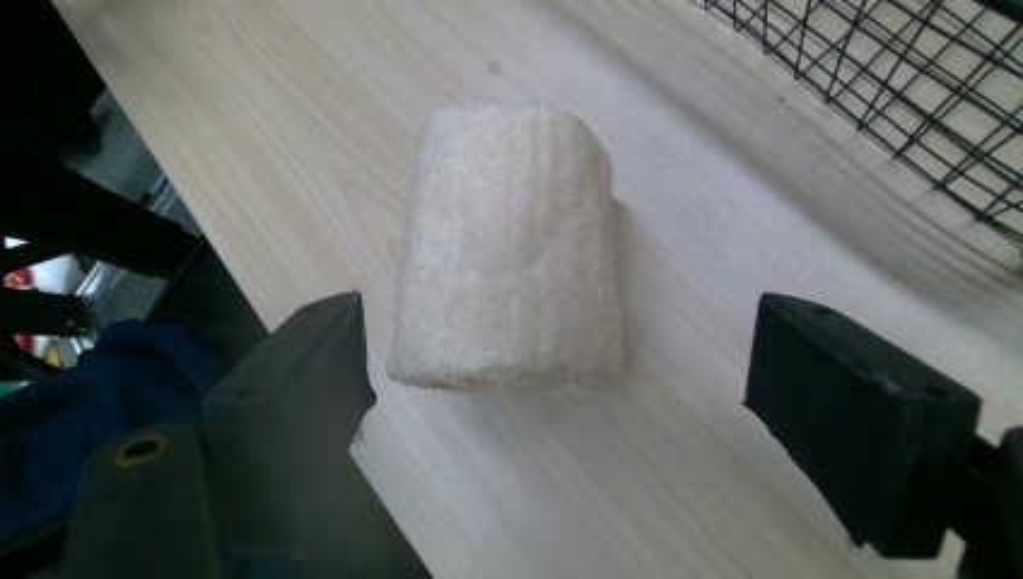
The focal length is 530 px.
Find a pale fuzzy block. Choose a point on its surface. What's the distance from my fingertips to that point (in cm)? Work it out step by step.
Where the fingertips would meet: at (552, 319), depth ≈ 11.2 cm
Pale fuzzy block: at (505, 319), depth ≈ 12.6 cm
Forward = object depth - fingertip depth = 12.6 - 11.2 = 1.4 cm
Right of the fingertips ≈ -1.0 cm
Down from the fingertips ≈ 0.1 cm
Distance = √(forward² + right² + down²) = √(1.4² + (-1.0)² + 0.1²) = 1.7 cm
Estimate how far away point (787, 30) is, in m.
0.17
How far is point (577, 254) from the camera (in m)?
0.14
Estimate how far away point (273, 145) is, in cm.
25.1
